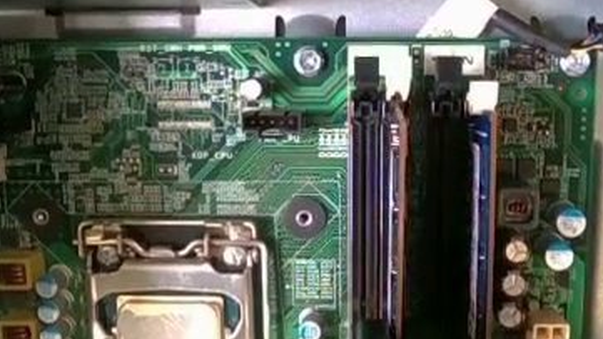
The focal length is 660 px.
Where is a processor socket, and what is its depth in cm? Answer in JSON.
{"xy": [176, 288], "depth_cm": 18.5}
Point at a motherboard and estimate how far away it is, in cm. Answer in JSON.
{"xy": [84, 237], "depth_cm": 18.4}
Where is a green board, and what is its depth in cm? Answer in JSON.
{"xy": [117, 129], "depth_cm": 18.3}
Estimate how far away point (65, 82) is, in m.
0.181
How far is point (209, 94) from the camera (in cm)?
18.2
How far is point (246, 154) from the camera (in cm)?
18.4
